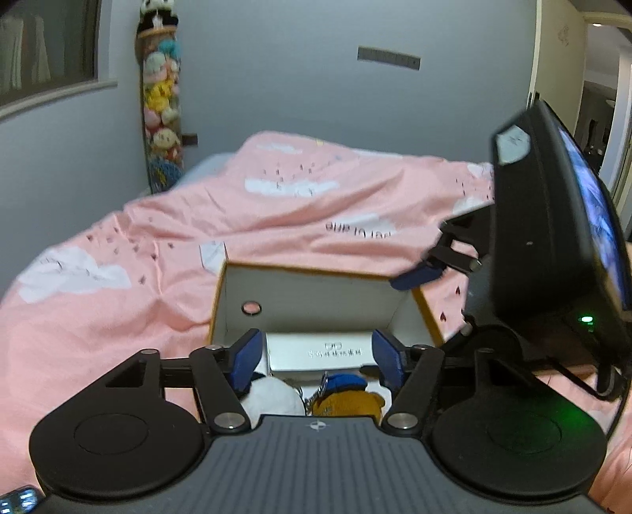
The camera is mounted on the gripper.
Quick one: depth of the pink bedspread near (119, 245) in mm? Leave out the unit.
417

depth from camera for the spot at pixel (505, 347)
Report lengths in mm. Leave out the unit.
113

Please determine how far apart the spot at pixel (181, 70) and the pink bedspread near (119, 245) are. Report lengths in mm. Leave out the unit.
1765

What's the z-distance of the spot at pixel (181, 70) from the camera in mm? Leave out the unit.
1507

Is the spot at pixel (495, 267) nearer than 160 millimetres to the camera or not? Write 1 for yes and 0 for no.
1

What's the depth to the spot at pixel (100, 262) in mm? Leave out the unit.
379

What is the distance between the camera and the spot at pixel (448, 49) in mm? Leave out the unit.
1445

Which has more distance from the camera: the spot at pixel (401, 195) or the spot at pixel (193, 214)?
spot at pixel (401, 195)

